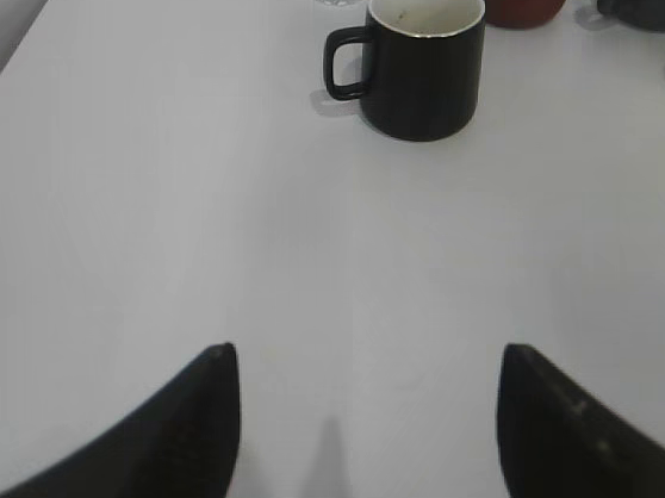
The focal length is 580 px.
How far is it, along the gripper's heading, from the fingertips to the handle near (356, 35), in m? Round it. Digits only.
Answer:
0.32
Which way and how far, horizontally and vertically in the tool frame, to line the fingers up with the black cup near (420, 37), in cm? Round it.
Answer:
4 right / 6 up
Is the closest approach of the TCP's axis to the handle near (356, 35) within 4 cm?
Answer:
no
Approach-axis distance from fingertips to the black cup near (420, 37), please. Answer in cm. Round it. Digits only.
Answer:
30
